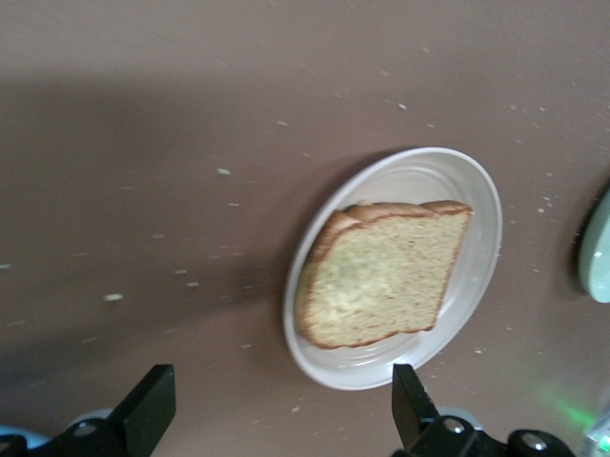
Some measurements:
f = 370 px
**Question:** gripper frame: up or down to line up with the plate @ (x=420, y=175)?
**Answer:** It's up in the gripper's frame.

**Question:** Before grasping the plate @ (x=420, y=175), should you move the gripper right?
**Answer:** yes

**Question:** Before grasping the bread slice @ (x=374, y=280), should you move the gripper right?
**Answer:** yes

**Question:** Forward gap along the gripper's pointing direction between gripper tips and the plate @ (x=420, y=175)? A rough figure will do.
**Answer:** 11 centimeters ahead.

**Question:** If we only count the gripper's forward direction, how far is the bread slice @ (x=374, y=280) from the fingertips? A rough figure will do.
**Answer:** 10 centimeters along the approach axis.

